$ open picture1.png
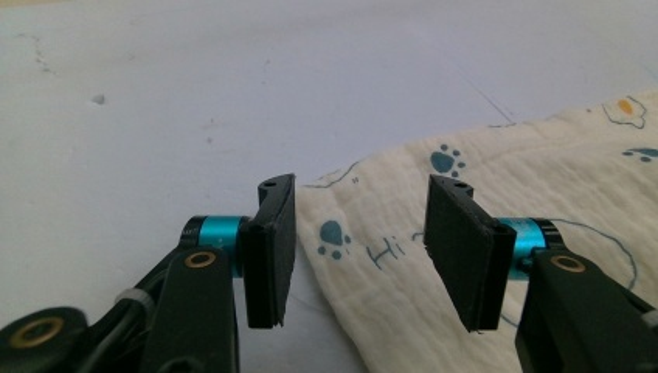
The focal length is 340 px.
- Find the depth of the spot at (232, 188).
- approx. 140 millimeters
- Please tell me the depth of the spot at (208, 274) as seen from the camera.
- approx. 62 millimeters
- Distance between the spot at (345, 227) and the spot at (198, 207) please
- approx. 60 millimeters
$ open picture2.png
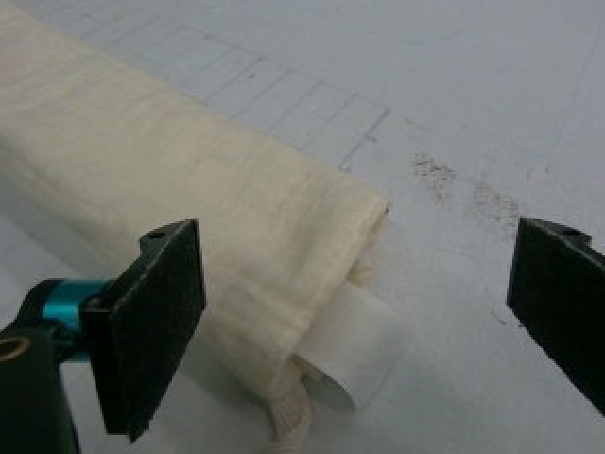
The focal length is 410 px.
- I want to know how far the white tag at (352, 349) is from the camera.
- approx. 120 millimeters
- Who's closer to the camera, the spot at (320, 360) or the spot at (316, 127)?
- the spot at (320, 360)
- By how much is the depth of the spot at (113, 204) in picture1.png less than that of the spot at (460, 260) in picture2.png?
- 20 millimeters
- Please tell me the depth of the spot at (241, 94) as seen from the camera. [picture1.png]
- approx. 171 millimeters
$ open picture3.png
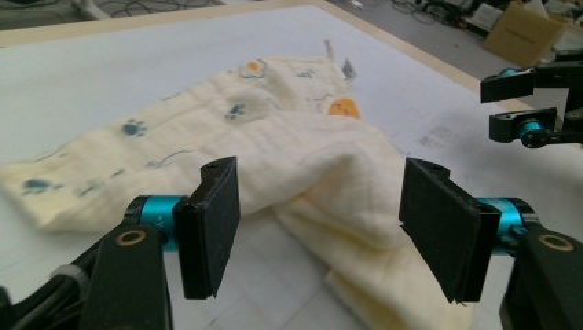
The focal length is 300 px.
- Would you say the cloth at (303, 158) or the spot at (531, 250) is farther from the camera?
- the cloth at (303, 158)
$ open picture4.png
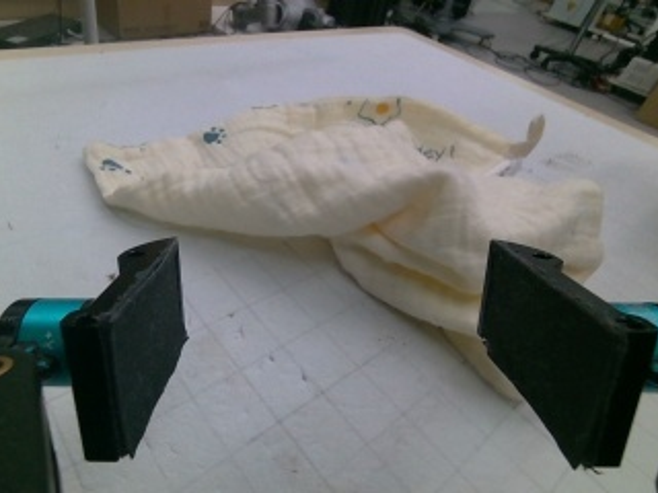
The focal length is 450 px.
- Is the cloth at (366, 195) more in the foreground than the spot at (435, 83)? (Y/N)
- Y
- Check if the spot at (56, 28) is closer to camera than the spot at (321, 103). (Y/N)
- N
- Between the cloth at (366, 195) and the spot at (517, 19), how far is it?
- approx. 4500 millimeters
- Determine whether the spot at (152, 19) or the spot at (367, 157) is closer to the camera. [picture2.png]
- the spot at (367, 157)
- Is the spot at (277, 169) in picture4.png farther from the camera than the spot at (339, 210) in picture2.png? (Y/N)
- Y
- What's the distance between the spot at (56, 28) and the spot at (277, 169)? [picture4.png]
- approx. 2257 millimeters
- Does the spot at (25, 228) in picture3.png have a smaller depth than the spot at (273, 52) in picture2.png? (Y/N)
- Y
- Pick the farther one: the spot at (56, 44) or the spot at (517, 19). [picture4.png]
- the spot at (517, 19)
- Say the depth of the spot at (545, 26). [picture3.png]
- approx. 2150 millimeters
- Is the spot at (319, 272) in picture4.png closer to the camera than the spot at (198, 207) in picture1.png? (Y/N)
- N
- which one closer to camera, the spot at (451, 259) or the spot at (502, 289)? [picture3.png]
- the spot at (451, 259)
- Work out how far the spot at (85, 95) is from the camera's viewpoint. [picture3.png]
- approx. 226 millimeters
